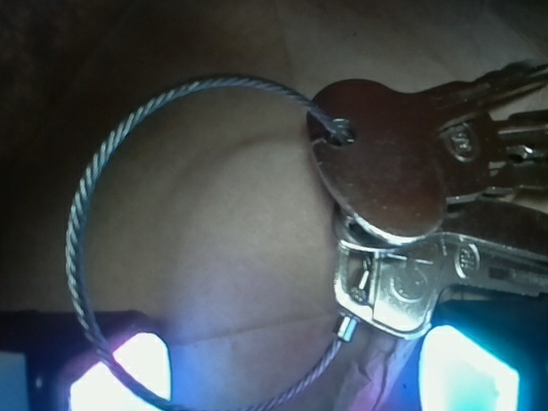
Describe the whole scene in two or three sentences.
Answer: A bunch of metal keys hangs on a round cable loop, lying against a plain brownish surface. Two brightly glowing, bluish-white patches with dark surrounds show at the bottom of the view. The rest of the picture is rather dim, especially towards the top corners.
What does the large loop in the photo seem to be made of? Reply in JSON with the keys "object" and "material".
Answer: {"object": "loop", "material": "twisted metal wire"}
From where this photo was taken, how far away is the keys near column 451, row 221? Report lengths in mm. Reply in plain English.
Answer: 61 mm or so.
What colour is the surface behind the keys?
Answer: The surface behind the keys is brownish.
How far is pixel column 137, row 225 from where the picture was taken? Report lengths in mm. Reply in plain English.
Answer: Around 72 mm.
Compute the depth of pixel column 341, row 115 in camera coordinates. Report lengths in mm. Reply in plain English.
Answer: The depth is 67 mm.
